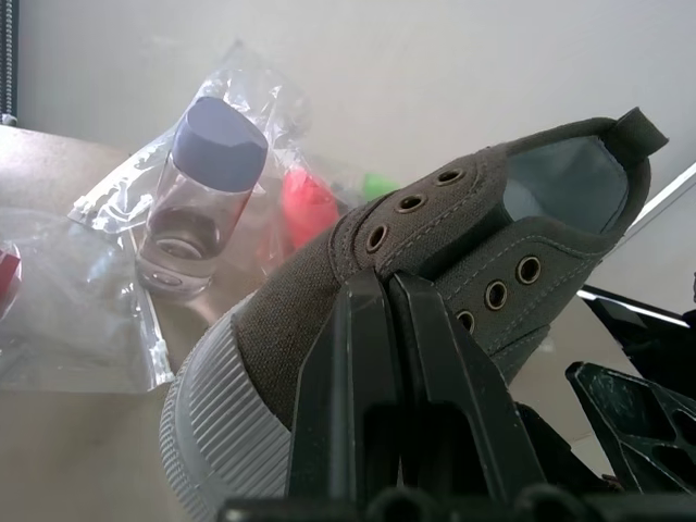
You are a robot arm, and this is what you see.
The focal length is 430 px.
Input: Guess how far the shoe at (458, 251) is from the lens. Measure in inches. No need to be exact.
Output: 4 inches.
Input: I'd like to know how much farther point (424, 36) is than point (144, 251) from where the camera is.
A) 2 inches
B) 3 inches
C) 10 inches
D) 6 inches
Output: C
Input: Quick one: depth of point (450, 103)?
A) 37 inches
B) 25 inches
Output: B
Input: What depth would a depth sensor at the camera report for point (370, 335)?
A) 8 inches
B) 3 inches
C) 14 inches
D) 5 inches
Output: B
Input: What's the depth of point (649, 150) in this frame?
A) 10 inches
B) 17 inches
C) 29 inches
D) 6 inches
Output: D
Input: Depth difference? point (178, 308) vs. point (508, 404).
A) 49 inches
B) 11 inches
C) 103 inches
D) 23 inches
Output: B
